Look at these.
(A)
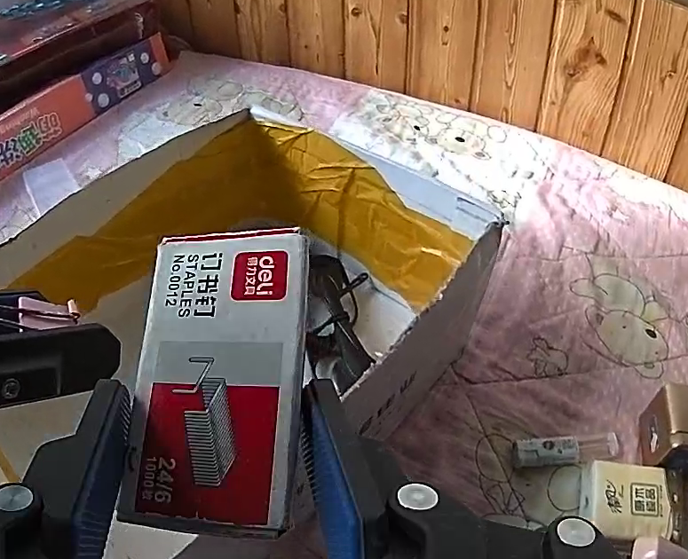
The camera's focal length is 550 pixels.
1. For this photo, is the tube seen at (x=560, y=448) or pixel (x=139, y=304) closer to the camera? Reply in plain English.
Comparing the tube seen at (x=560, y=448) with pixel (x=139, y=304), the nearer to the camera is the tube seen at (x=560, y=448).
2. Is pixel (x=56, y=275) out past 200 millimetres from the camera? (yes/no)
Yes.
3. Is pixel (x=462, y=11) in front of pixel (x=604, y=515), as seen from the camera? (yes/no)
No.
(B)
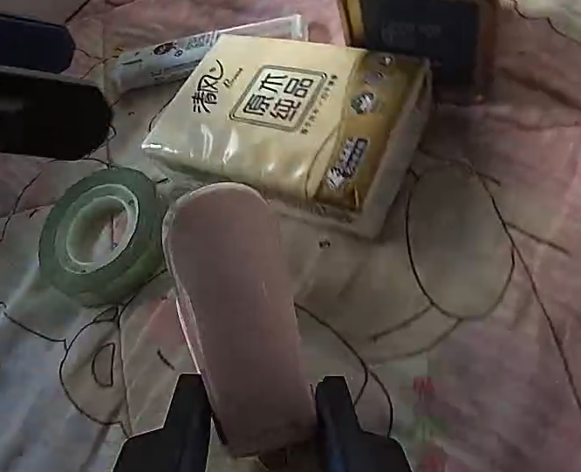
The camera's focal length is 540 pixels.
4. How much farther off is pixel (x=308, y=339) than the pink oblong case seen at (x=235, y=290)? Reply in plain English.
Depth-wise, pixel (x=308, y=339) exceeds the pink oblong case seen at (x=235, y=290) by 33 millimetres.
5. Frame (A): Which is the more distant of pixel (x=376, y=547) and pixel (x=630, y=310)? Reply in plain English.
Looking at pixel (x=376, y=547) and pixel (x=630, y=310), the one further back is pixel (x=630, y=310).
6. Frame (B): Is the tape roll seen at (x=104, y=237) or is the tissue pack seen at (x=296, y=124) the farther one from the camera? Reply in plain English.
Of the tape roll seen at (x=104, y=237) and the tissue pack seen at (x=296, y=124), the one farther from the camera is the tape roll.
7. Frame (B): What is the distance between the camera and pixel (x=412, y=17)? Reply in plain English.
From where the picture was taken, pixel (x=412, y=17) is about 141 millimetres away.
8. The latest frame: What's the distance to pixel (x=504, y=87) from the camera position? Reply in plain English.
Relative to the camera, pixel (x=504, y=87) sits at a depth of 160 millimetres.
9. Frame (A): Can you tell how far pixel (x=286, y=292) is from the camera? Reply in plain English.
The z-distance from the camera to pixel (x=286, y=292) is 121 millimetres.
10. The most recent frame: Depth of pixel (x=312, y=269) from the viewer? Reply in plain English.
Seen from the camera, pixel (x=312, y=269) lies at a depth of 149 millimetres.
